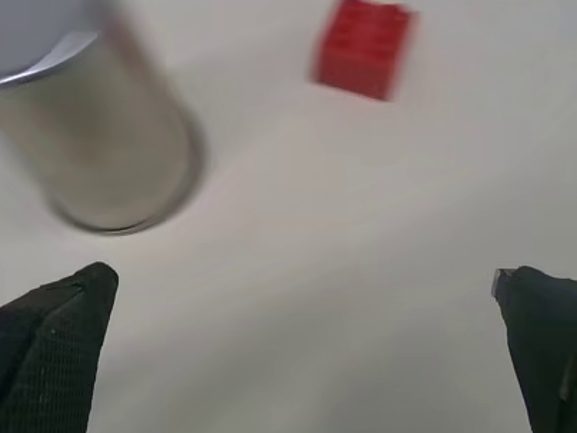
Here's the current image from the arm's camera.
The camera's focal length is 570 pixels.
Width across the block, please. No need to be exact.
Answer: Approximately 31 millimeters.
